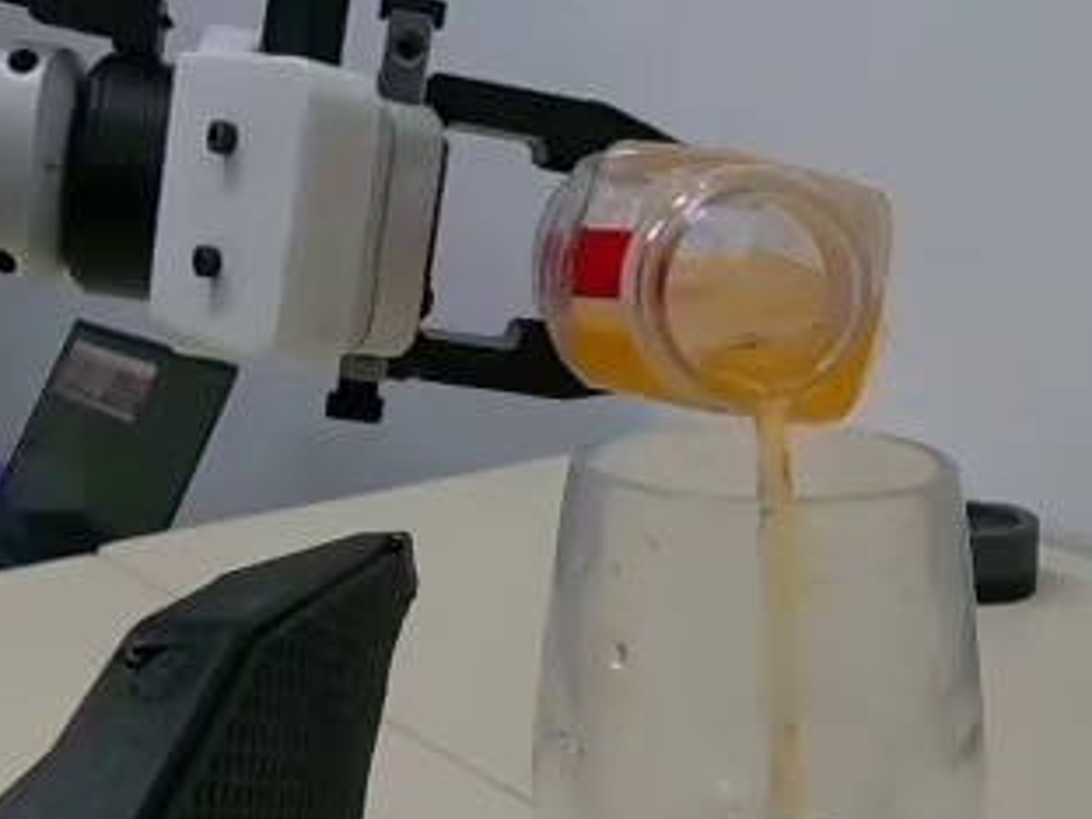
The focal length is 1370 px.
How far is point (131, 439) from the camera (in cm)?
90.7
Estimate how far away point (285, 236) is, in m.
0.206
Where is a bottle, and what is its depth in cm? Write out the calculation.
Position in the image: (712, 278)
Opposite edges: (535, 249), (880, 307)
Size in the image = √((880 - 535)² + (307 - 249)²) = 350 px
Physical size ≈ 6.0 cm
Depth = focal length · physical size / size in the image = 1370 · 6.0 / 350 = 23.5 cm
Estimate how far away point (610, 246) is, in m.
0.221
